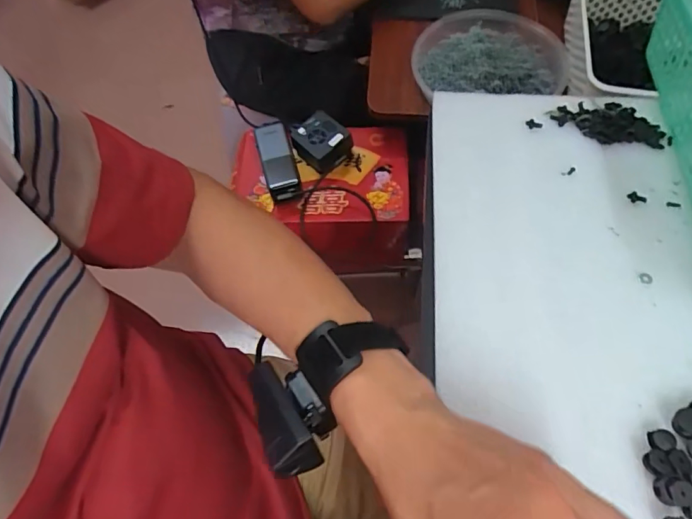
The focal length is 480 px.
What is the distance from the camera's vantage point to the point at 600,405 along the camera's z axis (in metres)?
0.313

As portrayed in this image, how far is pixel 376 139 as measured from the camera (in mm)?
836

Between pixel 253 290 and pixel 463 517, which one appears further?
pixel 253 290

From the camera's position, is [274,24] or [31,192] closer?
[31,192]

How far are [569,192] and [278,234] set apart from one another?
0.243m

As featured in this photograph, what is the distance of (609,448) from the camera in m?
0.297

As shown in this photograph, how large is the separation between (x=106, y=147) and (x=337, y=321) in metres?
0.189

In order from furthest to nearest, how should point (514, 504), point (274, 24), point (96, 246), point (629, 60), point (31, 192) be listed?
point (274, 24) > point (629, 60) > point (96, 246) > point (31, 192) > point (514, 504)

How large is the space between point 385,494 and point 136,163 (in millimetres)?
250

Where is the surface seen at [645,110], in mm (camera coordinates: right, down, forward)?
(270, -134, 429)

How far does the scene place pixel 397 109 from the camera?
75.0 centimetres

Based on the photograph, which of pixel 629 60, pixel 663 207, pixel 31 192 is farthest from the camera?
pixel 629 60

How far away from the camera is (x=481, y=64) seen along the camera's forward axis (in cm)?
72.7

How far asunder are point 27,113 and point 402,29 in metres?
0.687

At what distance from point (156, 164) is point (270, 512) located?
0.888ft

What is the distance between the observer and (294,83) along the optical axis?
97.8 cm

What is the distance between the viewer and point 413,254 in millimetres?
912

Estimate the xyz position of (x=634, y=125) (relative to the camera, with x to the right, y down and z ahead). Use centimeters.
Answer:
(25.2, -11.7, 41.6)

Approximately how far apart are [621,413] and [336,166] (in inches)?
22.96

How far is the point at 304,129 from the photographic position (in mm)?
783

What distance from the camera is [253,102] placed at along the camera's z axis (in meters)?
1.025

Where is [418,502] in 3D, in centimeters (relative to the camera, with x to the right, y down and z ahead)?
(3.5, 11.6, 22.7)
